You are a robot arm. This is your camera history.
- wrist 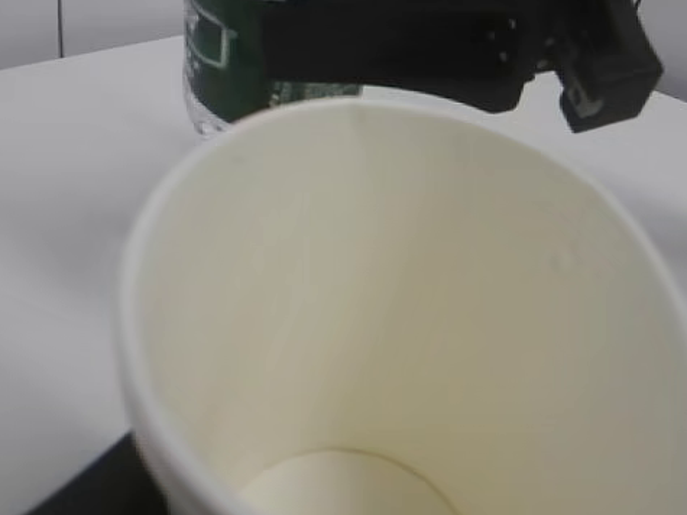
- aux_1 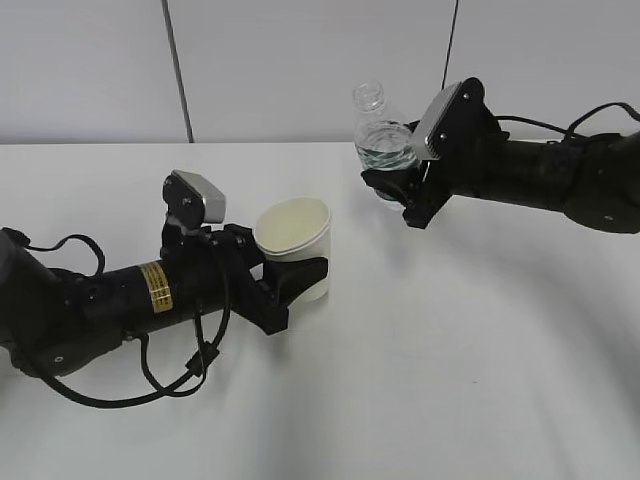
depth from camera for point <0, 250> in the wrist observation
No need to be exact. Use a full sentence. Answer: The depth of point <0, 250> in the wrist observation is 27 cm.
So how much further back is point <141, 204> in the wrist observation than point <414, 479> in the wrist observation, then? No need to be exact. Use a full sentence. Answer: Relative to the camera, point <141, 204> in the wrist observation is deeper than point <414, 479> in the wrist observation by 17 cm.
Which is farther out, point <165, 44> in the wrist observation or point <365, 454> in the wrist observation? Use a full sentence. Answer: Of point <165, 44> in the wrist observation and point <365, 454> in the wrist observation, the one farther from the camera is point <165, 44> in the wrist observation.
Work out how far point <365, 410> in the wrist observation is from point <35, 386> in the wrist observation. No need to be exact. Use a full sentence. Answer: The distance of point <365, 410> in the wrist observation from point <35, 386> in the wrist observation is about 12 cm.
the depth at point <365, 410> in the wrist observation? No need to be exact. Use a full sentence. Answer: From the lens, point <365, 410> in the wrist observation is about 15 cm away.
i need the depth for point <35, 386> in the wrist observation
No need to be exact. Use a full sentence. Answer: Point <35, 386> in the wrist observation has a depth from the camera of 22 cm.
